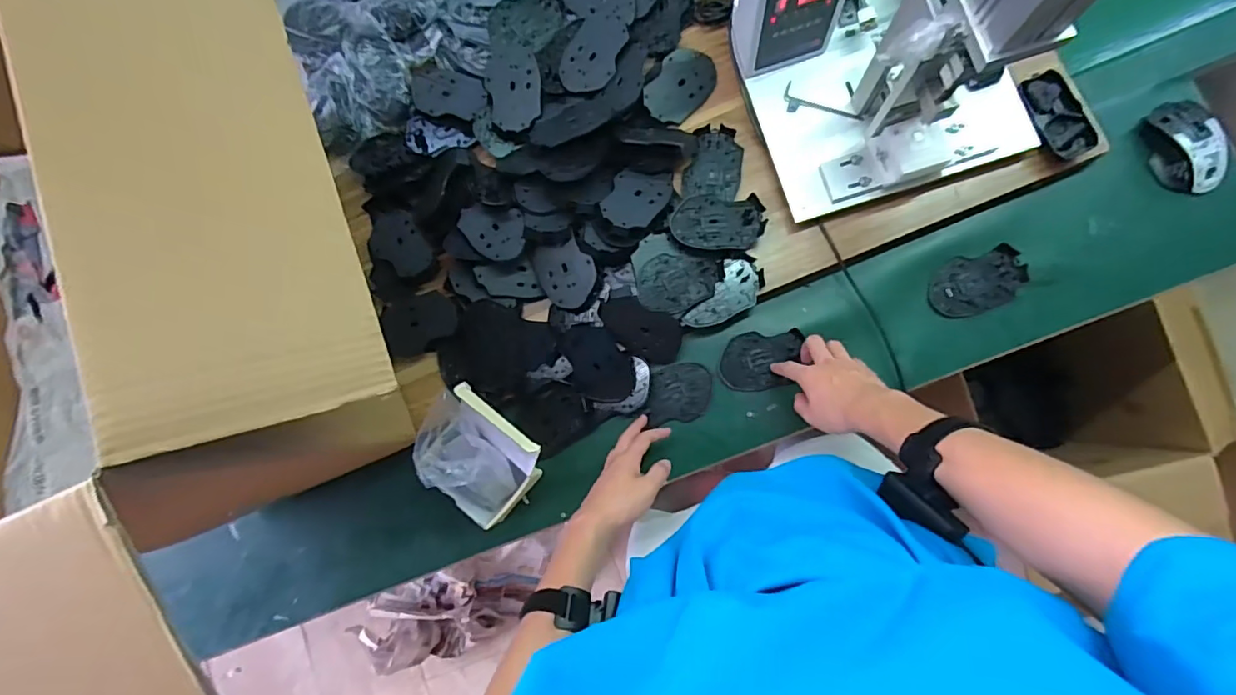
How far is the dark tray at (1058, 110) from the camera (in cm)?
65.9
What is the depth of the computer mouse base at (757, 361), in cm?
70.3
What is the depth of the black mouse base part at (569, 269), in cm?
69.9
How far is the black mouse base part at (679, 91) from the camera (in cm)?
73.0
